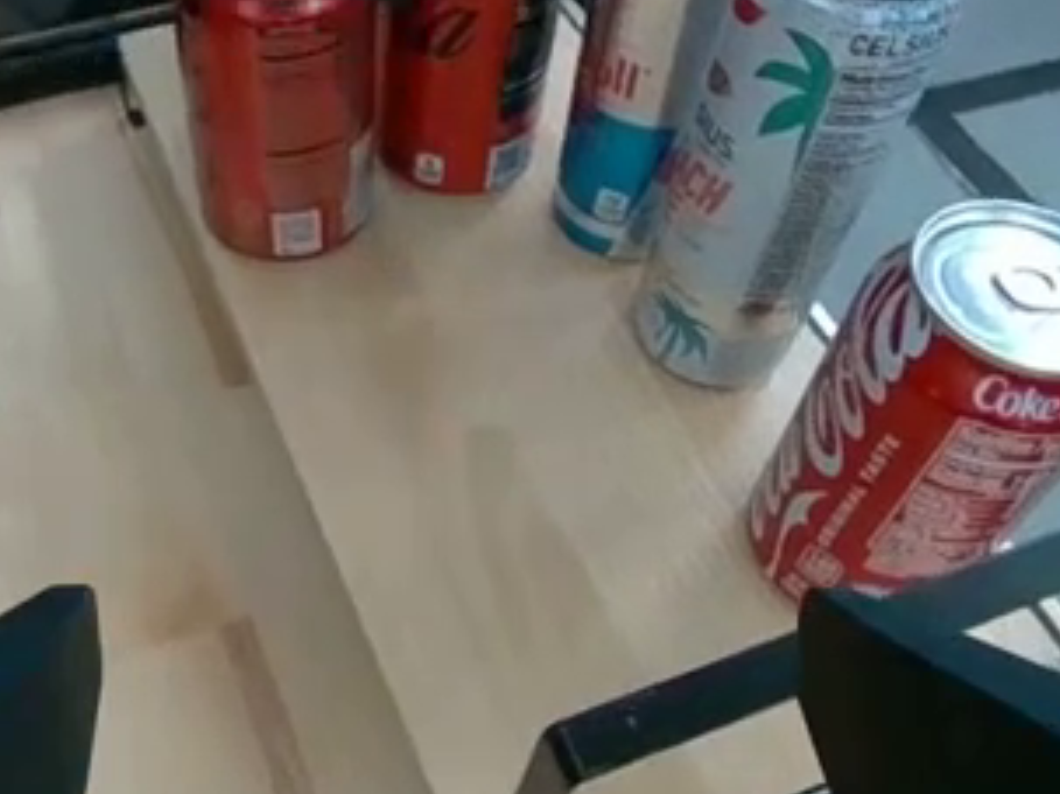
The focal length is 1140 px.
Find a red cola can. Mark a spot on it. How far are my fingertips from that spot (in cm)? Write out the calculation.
Where the fingertips would meet: at (478, 644), depth ≈ 10.9 cm
Red cola can: at (274, 19), depth ≈ 34.2 cm
Ahead = object depth - fingertip depth = 34.2 - 10.9 = 23.3 cm
Right of the fingertips ≈ -3.9 cm
Down from the fingertips ≈ -14.8 cm
Total distance = √(ahead² + right² + down²) = √(23.3² + (-3.9)² + (-14.8)²) = 27.9 cm
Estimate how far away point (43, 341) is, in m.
0.462
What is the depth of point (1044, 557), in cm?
20.4
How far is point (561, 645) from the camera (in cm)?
33.9
